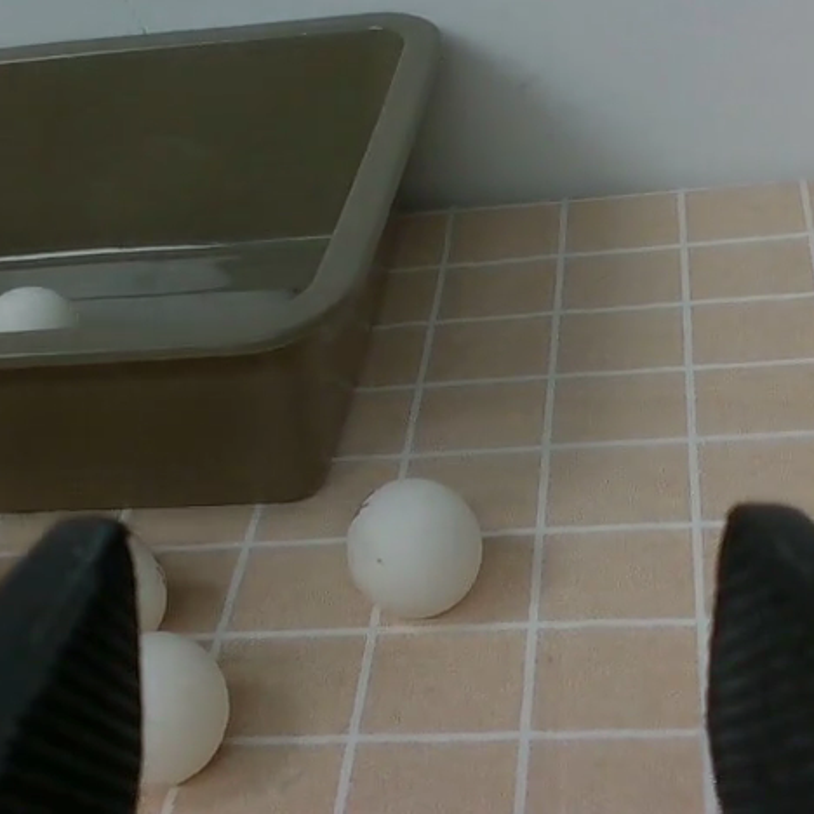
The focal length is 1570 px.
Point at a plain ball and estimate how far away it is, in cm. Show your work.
Location: (414, 529)
Edges: (413, 479), (413, 618)
Apparent size = 618 − 479 = 139 px
Physical size ≈ 4.0 cm
Distance from the camera = focal length × physical size / apparent size = 1570 × 4.0 / 139 = 45.2 cm
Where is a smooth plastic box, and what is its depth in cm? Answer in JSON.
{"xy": [145, 173], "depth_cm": 67.3}
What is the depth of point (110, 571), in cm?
10.8
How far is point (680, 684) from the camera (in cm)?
42.9
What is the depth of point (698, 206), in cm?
63.9
